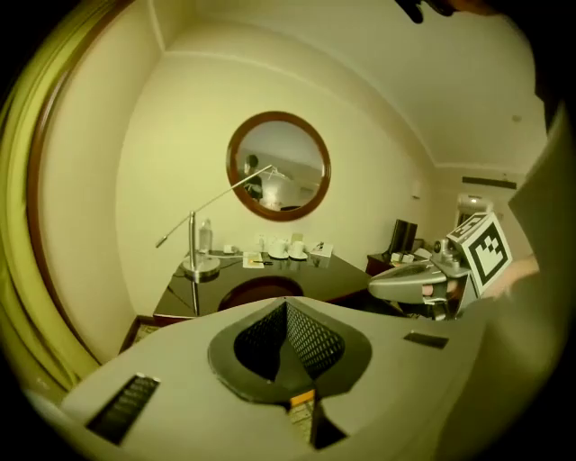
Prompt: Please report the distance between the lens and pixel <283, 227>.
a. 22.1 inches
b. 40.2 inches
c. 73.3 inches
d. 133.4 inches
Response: b. 40.2 inches

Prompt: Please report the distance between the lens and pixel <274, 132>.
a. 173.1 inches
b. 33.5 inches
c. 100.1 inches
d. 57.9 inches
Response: b. 33.5 inches

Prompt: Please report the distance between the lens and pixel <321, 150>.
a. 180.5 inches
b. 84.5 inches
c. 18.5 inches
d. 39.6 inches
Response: d. 39.6 inches

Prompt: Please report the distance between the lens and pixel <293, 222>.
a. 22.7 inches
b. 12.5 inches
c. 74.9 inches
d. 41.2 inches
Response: d. 41.2 inches

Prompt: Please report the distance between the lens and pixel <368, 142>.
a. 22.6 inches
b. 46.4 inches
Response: b. 46.4 inches

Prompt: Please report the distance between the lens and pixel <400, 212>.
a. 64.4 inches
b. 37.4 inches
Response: a. 64.4 inches

